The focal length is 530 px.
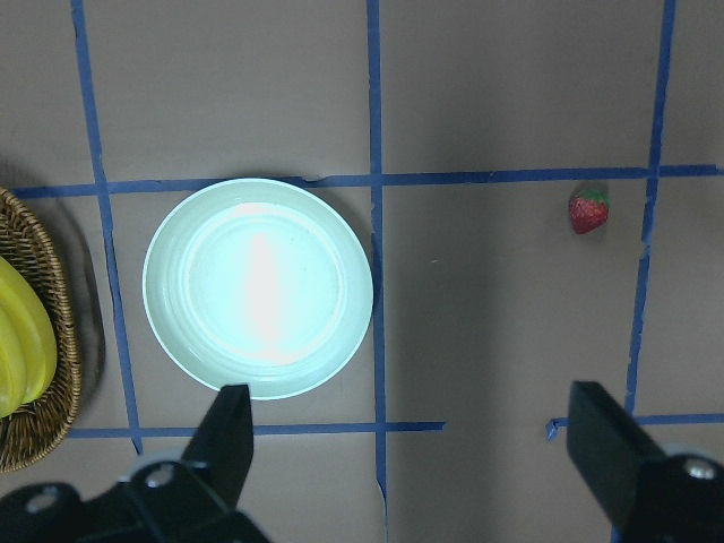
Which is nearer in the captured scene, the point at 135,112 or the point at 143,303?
the point at 135,112

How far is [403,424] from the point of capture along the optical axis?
508mm

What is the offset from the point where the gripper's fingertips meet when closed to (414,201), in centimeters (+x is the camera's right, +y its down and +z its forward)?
(2.6, -9.8, 30.0)

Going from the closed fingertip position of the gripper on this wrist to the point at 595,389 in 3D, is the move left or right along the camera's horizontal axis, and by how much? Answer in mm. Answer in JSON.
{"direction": "right", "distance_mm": 46}

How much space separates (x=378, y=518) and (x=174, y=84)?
1.474 ft

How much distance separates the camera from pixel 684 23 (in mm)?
428

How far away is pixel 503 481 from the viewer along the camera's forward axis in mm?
523

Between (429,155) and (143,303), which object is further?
(143,303)

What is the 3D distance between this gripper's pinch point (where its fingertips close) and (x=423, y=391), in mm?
352

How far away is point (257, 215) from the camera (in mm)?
452

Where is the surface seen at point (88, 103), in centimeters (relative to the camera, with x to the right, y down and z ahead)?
(-23.6, -13.9, 44.1)

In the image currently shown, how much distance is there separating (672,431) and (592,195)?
25.4cm

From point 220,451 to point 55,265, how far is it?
1.296 feet

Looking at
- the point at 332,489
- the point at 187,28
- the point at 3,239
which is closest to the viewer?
the point at 187,28

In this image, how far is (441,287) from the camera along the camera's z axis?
477 mm

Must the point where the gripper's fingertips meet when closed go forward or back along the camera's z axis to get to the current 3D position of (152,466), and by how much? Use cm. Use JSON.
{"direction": "back", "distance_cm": 5.8}

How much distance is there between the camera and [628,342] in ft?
1.603

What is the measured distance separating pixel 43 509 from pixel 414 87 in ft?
1.340

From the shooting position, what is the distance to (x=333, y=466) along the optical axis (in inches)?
20.44

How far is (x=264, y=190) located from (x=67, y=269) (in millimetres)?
198

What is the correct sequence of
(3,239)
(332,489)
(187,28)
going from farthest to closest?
(332,489)
(3,239)
(187,28)

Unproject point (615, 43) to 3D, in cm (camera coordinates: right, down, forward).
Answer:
(20.0, -18.5, 43.1)

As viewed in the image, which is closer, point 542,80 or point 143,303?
point 542,80

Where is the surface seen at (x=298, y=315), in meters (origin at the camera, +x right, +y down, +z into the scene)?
(-0.066, 0.041, 0.476)

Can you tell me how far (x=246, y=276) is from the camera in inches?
18.42

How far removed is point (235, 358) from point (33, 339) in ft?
0.545

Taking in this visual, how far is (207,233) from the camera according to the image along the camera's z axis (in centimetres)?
45.5
